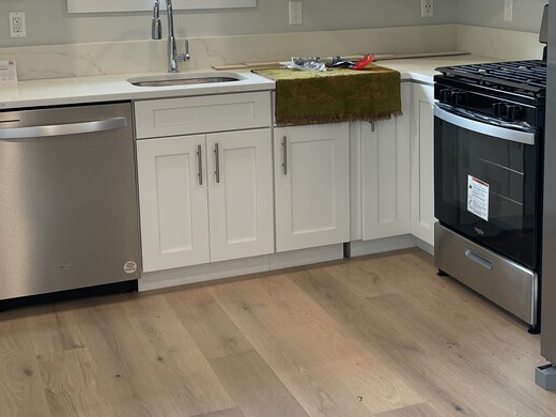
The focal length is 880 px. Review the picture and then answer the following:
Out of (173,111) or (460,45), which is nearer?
(173,111)

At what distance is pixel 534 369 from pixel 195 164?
5.19ft

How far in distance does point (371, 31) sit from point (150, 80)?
123 cm

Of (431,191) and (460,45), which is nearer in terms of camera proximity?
(431,191)

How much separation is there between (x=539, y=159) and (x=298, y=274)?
133 centimetres

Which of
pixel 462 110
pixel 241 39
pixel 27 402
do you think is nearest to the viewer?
pixel 27 402

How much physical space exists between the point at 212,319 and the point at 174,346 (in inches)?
10.8

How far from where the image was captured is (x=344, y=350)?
3218 mm

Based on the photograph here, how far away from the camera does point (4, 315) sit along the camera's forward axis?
3.64m

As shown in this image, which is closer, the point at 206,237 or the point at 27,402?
the point at 27,402

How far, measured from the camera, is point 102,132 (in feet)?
11.5

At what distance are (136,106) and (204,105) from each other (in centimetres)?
29

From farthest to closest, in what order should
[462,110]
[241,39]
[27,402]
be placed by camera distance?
[241,39], [462,110], [27,402]

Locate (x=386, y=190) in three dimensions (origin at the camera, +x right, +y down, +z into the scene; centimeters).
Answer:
(50, -8, 406)

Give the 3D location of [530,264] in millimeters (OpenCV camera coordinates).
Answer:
(923, 203, 3208)

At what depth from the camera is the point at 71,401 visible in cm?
293

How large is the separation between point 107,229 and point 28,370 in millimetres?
705

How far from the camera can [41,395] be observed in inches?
117

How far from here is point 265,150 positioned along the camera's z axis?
3814mm

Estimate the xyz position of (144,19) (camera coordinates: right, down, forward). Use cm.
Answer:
(-63, -89, 413)

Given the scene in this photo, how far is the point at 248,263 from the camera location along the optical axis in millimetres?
4009

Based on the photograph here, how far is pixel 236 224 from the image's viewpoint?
3863 millimetres

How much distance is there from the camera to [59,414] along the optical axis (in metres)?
2.86
